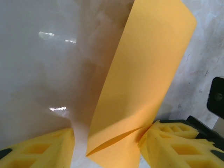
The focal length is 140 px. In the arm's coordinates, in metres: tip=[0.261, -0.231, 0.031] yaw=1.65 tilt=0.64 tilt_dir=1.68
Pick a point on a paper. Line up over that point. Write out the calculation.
Paper: at (140, 80)
Going straight down, the gripper lands at: (100, 124)
Error right in the picture ≈ 0.036 m
Error up in the picture ≈ 0.028 m
Picture right, in the arm's axes = (cos(yaw), sin(yaw)) = (cos(1.65), sin(1.65)) = (-0.079, 0.997)
Picture up, in the arm's axes = (-sin(yaw), cos(yaw)) = (-0.997, -0.079)
Move = error right × picture right + error up × picture up = 0.036 × (-0.079, 0.997) + 0.028 × (-0.997, -0.079) = (-0.031, 0.034) m
Goal = tip + move = (0.261, -0.231) + (-0.031, 0.034) = (0.230, -0.197) m
Length of the move = √((-0.031)² + 0.034²) = 0.046 m
Lined up before moving (within 0.02 m)? 0.046 ≥ 0.02, so no
